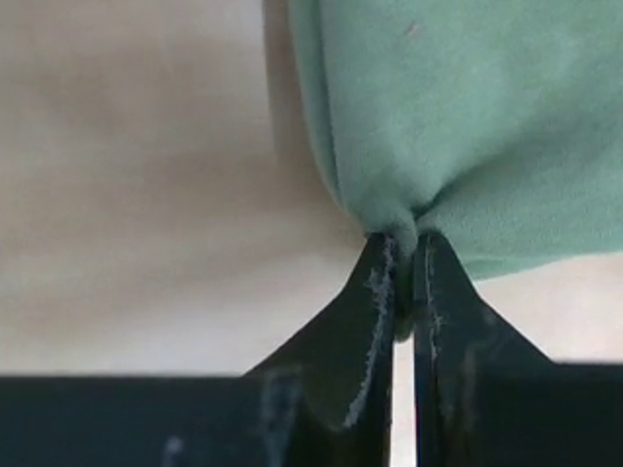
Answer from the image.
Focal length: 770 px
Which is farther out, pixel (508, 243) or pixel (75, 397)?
Pixel (508, 243)
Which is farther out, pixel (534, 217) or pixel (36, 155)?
Pixel (534, 217)
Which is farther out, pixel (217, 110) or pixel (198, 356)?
Pixel (198, 356)
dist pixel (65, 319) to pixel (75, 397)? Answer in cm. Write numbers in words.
Twelve centimetres
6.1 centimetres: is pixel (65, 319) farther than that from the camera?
Yes
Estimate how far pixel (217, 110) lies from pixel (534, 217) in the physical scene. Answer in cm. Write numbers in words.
Seven centimetres
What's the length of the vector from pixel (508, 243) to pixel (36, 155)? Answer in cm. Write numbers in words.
Nine centimetres
